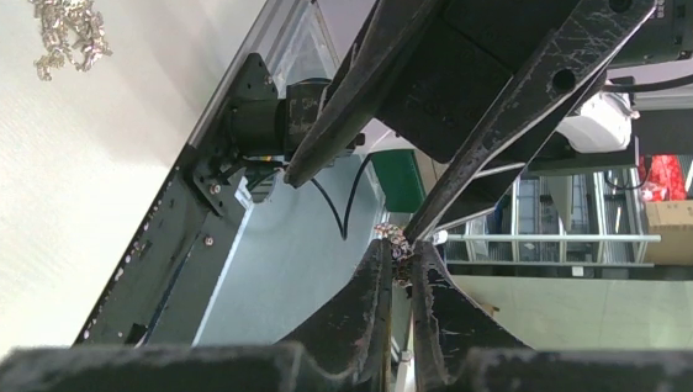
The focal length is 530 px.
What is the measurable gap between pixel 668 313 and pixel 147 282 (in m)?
4.496

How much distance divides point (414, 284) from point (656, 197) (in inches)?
180.69

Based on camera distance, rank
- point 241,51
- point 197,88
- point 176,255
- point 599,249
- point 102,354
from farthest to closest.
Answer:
point 599,249 > point 241,51 > point 197,88 > point 176,255 > point 102,354

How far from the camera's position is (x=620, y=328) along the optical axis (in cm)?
408.6

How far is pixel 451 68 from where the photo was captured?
0.205 meters

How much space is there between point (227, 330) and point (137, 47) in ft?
0.991

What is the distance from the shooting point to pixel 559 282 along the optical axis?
4.179 m

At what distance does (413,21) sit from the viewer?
17.0 cm

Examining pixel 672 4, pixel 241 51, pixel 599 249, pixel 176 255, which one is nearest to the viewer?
pixel 672 4

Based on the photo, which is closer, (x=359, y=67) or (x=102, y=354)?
(x=102, y=354)

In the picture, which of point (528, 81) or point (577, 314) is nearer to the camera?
point (528, 81)

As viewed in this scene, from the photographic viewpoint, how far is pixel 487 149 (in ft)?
0.535

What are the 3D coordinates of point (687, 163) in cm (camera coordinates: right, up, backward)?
(285.4, 27.3, -410.9)

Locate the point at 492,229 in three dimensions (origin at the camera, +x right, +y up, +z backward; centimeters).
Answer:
(122.2, -28.1, -430.3)

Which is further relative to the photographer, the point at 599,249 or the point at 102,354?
the point at 599,249

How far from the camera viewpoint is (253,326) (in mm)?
642

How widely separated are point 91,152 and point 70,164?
0.022 meters

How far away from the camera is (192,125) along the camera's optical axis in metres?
0.548

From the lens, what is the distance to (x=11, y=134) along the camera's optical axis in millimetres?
374

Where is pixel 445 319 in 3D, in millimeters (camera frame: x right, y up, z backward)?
(16, -20, -85)

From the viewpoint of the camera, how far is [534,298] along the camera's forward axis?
4.267 m

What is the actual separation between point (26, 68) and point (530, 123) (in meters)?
0.356

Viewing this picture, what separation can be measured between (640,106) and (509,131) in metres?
0.795
